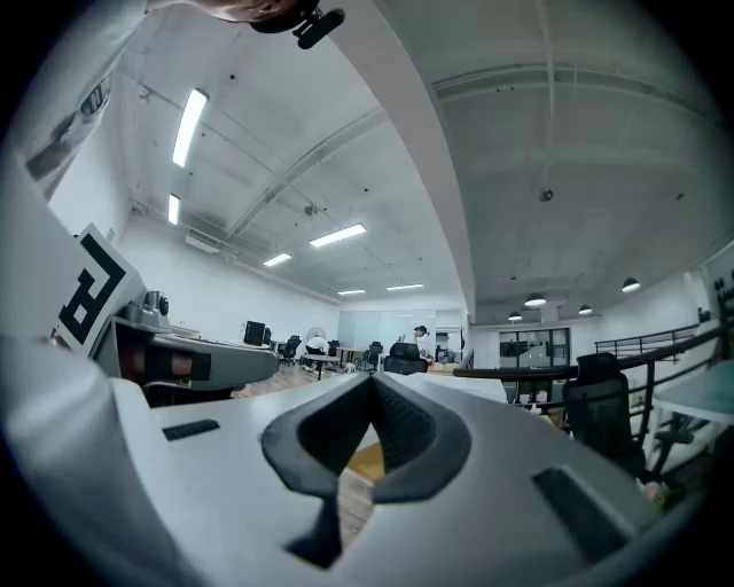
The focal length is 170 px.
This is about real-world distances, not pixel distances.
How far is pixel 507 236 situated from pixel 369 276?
370.6 cm

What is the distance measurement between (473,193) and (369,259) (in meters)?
2.812

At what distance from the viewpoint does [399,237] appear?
352.8 cm

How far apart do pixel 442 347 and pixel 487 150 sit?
180.70 inches

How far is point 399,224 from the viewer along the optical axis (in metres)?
3.177

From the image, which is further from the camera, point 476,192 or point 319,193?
point 319,193

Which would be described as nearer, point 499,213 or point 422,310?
point 499,213

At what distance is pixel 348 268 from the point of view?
491.1 cm

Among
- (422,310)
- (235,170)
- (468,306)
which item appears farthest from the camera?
(422,310)

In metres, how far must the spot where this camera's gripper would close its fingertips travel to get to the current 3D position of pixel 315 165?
2.677

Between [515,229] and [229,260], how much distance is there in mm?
6317

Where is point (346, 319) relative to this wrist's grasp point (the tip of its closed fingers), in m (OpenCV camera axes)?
(-0.825, 0.955, 5.439)

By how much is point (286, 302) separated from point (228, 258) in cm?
207.2

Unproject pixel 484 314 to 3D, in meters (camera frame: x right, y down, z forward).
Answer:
(3.690, 0.869, 5.098)

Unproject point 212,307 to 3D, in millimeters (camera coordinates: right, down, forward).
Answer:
(-3868, 471, 3305)

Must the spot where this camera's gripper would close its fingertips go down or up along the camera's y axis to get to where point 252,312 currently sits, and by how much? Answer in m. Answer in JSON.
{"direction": "down", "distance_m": 0.599}

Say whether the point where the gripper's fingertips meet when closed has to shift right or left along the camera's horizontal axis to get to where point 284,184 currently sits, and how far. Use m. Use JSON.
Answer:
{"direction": "left", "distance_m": 1.317}

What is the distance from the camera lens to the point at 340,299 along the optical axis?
583.9 cm

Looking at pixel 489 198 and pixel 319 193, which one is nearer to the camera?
pixel 489 198

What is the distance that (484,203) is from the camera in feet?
6.952

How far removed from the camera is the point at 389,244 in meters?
3.756

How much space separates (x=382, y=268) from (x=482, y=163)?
342.0 centimetres

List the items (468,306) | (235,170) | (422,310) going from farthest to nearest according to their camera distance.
1. (422,310)
2. (468,306)
3. (235,170)

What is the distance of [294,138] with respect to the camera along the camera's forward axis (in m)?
1.645

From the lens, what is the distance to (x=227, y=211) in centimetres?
273.0

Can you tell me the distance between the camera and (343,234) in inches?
104.92

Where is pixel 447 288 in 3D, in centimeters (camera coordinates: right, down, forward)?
(227.5, -0.2, 498.3)
